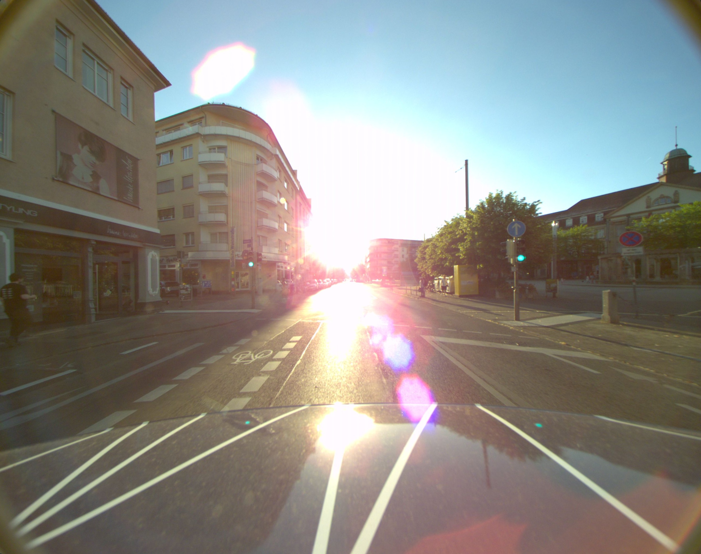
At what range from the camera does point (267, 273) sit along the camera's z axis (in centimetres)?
3040

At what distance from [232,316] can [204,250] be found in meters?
17.4

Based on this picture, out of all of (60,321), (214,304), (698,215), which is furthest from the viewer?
(698,215)

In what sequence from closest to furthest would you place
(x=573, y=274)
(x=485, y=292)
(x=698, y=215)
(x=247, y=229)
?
(x=485, y=292) < (x=247, y=229) < (x=698, y=215) < (x=573, y=274)

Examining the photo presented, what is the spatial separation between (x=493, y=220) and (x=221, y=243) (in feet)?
85.7

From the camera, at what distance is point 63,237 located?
7.85 metres

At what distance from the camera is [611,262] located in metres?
32.0

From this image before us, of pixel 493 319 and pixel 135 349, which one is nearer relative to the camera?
pixel 135 349

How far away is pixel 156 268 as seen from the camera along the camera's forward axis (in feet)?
37.9

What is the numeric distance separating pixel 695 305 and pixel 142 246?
2746 cm

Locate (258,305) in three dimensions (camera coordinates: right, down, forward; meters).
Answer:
(-6.01, 1.65, 15.78)

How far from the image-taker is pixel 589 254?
62.4 meters

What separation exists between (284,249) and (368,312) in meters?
24.8

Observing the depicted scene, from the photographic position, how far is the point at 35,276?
743cm

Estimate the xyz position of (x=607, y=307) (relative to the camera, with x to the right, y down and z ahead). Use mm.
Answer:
(8241, 905, 7935)

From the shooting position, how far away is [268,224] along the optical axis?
28.2m

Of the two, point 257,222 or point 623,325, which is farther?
point 257,222

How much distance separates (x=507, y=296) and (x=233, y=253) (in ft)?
71.6

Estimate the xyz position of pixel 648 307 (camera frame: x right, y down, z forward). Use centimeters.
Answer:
(1498, 141, 1243)

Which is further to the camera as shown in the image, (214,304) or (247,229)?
(247,229)

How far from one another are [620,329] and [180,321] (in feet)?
51.2

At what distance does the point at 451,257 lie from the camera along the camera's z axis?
21.5 m

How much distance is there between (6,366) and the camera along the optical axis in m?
5.06
